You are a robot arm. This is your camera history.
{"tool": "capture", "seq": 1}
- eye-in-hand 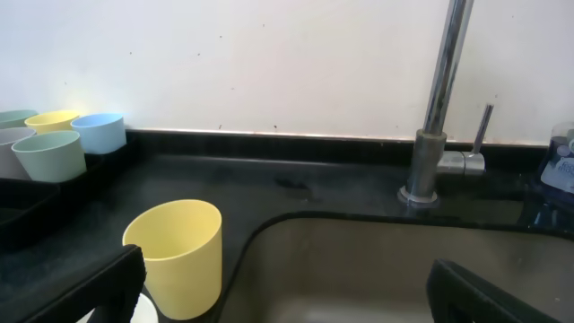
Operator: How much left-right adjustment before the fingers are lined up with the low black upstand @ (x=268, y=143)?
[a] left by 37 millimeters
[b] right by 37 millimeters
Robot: [a]
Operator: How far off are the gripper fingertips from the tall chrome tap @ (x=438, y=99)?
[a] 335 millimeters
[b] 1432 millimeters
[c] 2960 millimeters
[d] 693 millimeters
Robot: [a]
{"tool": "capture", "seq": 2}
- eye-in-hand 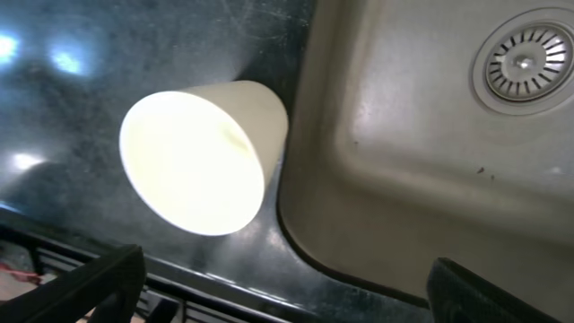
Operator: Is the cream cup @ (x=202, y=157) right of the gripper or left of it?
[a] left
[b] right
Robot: [a]
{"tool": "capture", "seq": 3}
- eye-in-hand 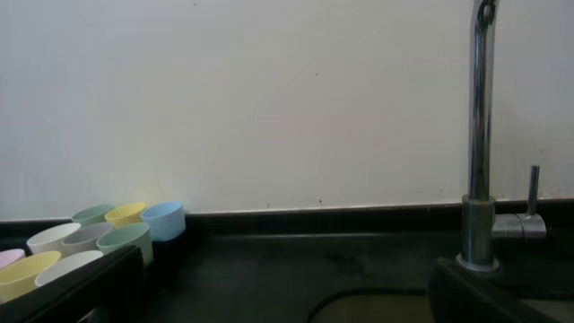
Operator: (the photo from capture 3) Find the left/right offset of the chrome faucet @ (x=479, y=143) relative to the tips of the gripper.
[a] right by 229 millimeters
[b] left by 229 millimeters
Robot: [a]
